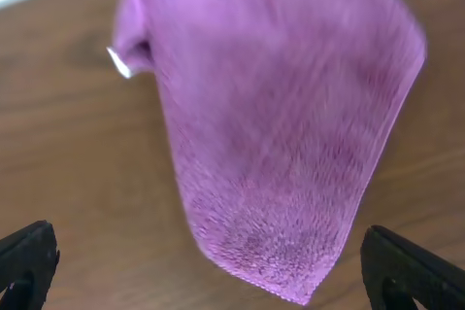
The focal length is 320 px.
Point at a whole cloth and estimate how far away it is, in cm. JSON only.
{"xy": [279, 42], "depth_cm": 20.2}
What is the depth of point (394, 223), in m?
0.17
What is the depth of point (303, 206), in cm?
17.9
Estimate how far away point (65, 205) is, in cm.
21.4
